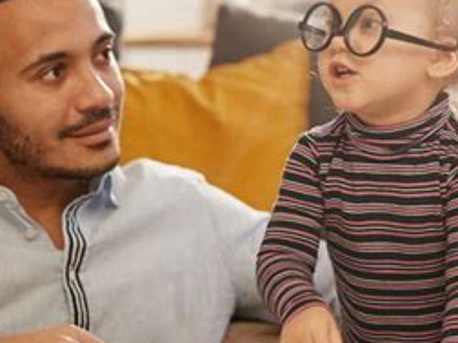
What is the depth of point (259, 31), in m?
2.607
